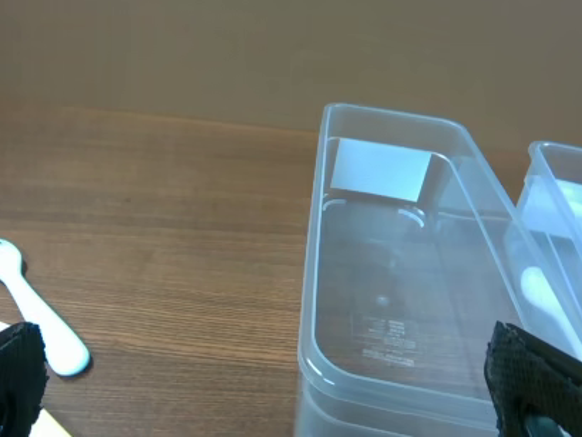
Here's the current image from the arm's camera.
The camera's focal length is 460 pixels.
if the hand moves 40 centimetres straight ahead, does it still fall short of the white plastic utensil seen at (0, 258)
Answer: no
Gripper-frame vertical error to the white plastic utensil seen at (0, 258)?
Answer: It's 13.2 centimetres down.
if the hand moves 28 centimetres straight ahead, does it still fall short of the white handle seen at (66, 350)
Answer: no
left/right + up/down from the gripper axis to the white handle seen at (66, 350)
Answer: The gripper should go 12.4 centimetres left and 14.5 centimetres down.
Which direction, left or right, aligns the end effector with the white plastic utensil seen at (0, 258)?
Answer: I'd say left.
